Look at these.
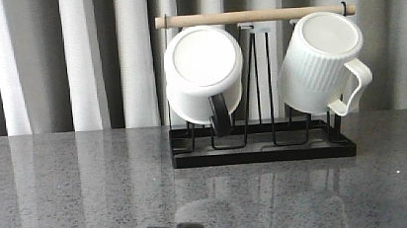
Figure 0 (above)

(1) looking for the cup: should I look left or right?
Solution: right
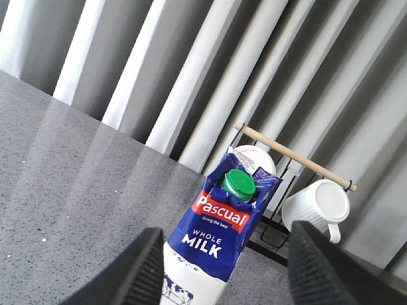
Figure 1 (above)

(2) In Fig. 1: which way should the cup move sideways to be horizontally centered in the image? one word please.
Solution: left
